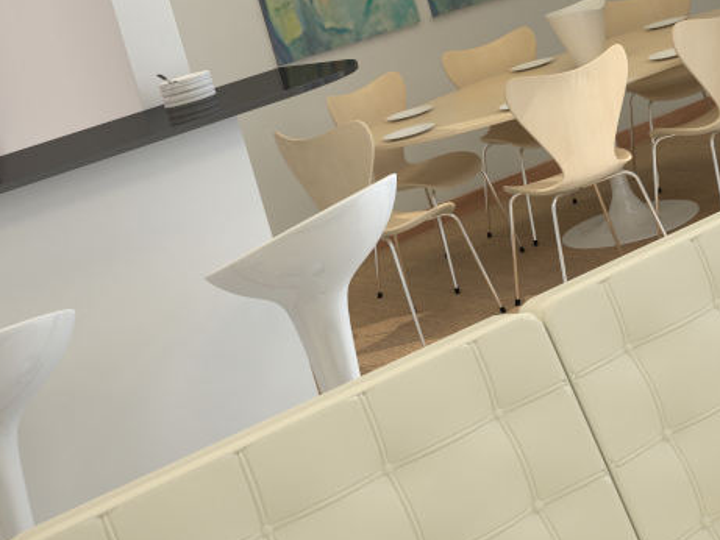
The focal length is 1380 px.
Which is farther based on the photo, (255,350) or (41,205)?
(255,350)

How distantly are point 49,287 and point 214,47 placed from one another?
11.7 ft

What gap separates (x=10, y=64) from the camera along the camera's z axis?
195 inches

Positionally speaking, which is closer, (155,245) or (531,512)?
(531,512)

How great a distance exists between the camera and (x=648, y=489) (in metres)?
2.01

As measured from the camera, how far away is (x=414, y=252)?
22.1 ft

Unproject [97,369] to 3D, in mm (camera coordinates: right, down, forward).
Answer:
(-580, 213, 3181)

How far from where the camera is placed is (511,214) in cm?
527

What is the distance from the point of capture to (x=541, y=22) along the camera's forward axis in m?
7.33

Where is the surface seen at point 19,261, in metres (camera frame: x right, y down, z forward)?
(-0.74, -0.02, 3.08)

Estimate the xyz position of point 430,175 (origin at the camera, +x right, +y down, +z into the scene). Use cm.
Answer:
(31, -41, 604)

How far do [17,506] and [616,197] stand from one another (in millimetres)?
3777

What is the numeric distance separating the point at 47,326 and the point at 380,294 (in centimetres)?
355

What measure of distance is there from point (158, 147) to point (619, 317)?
4.80 ft

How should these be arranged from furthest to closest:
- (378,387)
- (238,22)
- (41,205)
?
(238,22)
(41,205)
(378,387)

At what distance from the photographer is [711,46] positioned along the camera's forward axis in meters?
5.07

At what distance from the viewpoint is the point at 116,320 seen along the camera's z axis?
10.5 ft

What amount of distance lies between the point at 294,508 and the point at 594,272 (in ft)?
1.96

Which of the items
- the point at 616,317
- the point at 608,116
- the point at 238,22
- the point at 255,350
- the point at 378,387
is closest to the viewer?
the point at 378,387

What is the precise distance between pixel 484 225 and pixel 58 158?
3.91 metres

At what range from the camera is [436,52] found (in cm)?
705

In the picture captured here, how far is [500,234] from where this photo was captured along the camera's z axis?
6554 millimetres

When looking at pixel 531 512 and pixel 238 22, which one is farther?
pixel 238 22
